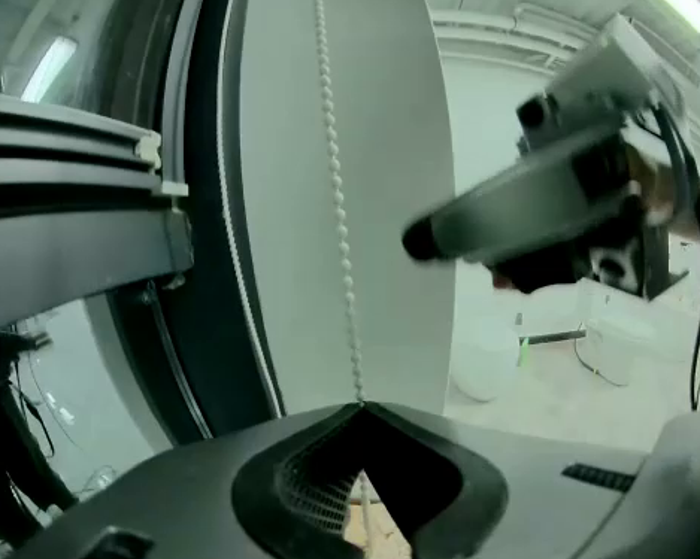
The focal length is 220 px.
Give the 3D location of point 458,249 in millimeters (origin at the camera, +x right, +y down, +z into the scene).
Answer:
(41, -12, 79)

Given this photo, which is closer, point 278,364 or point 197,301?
point 197,301

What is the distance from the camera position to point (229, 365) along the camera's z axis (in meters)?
0.265

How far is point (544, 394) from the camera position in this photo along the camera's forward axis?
127.0 cm

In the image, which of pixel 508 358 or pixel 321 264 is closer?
pixel 321 264

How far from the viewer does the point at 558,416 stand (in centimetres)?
106.5

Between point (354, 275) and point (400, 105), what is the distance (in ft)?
0.625

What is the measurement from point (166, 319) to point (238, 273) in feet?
0.487

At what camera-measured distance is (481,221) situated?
0.073m

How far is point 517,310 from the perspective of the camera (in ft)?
5.841

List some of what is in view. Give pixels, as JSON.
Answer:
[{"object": "chain", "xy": [336, 184]}]

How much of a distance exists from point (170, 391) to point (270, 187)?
1.178 feet

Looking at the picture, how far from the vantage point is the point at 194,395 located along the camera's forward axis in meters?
0.291

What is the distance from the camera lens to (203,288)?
242 millimetres

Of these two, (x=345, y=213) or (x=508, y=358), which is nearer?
(x=345, y=213)

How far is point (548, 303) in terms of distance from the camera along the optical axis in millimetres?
1720

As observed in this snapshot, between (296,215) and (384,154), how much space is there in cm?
11.6

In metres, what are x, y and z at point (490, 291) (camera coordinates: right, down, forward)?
(1.239, 0.093, 1.783)
